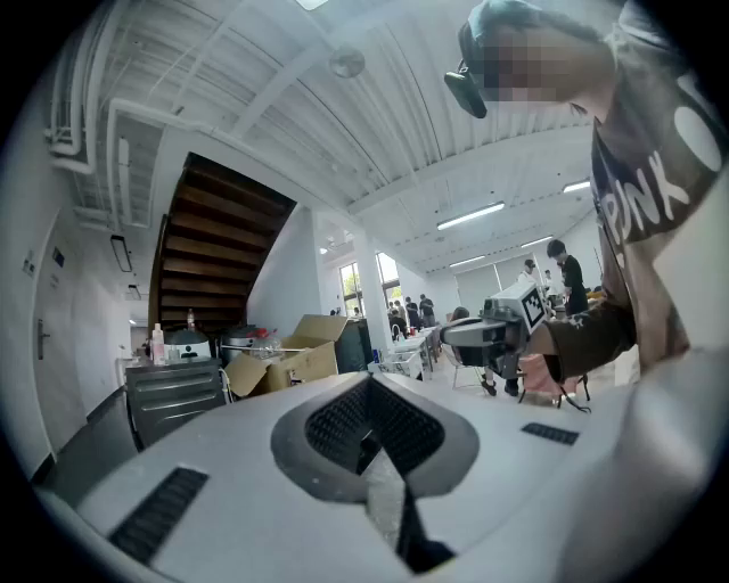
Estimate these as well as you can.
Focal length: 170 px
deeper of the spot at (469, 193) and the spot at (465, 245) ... The spot at (465, 245)
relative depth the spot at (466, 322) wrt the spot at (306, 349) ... -3 feet
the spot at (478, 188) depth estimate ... 7 feet
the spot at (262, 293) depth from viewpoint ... 7 feet
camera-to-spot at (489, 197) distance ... 8 feet
